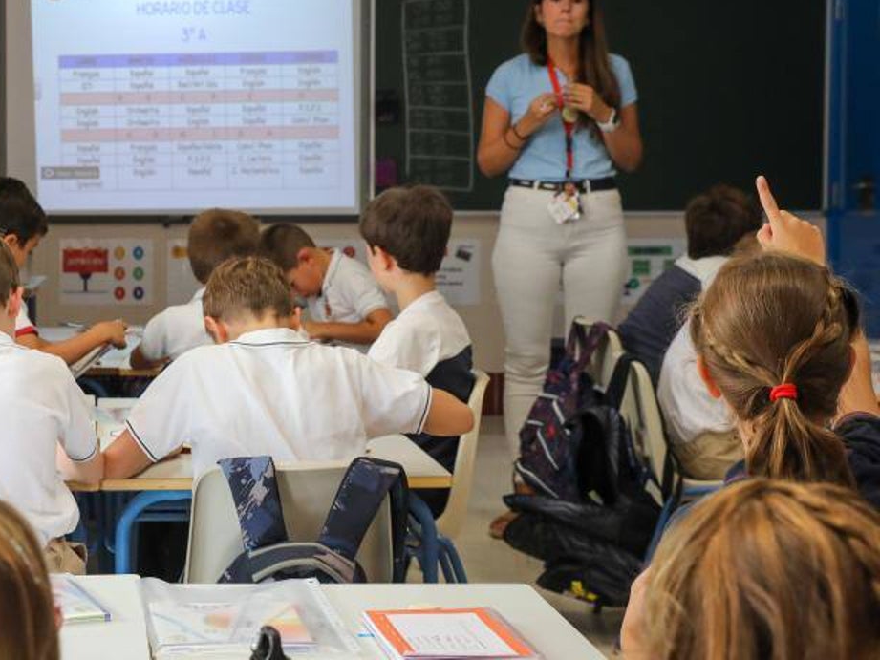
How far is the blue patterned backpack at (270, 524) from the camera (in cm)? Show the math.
Edges: (238, 519), (410, 520)
True size ≈ 28.8 cm
Apparent size = √((410 - 238)² + (520 - 519)²) = 172 px
Focal length ≈ 1520 px
Depth = focal length · true size / apparent size = 1520 · 28.8 / 172 = 254.5 cm
